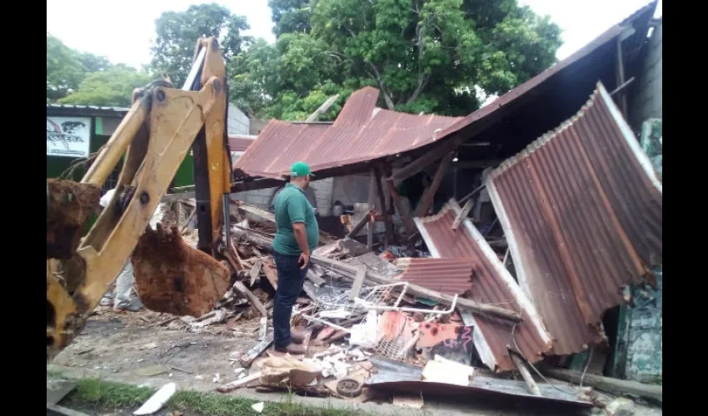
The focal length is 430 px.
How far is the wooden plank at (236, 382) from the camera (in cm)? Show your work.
Endpoints: (217, 391), (261, 374)
Real size ≈ 40.2 cm
Size in pixels = sqrt((261 - 217)^2 + (391 - 374)^2) = 47 px
Depth = focal length * real size / size in pixels = 430 * 40.2 / 47 = 367.8 cm
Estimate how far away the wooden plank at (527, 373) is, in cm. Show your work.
Endpoints: (513, 351), (538, 396)
Real size ≈ 45.5 cm
Size in pixels = sqrt((538 - 513)^2 + (396 - 351)^2) = 51 px
Depth = focal length * real size / size in pixels = 430 * 45.5 / 51 = 383.6 cm
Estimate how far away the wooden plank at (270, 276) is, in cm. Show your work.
Endpoints: (264, 262), (276, 288)
Real size ≈ 40.6 cm
Size in pixels = sqrt((276 - 264)^2 + (288 - 262)^2) = 29 px
Depth = focal length * real size / size in pixels = 430 * 40.6 / 29 = 602.0 cm
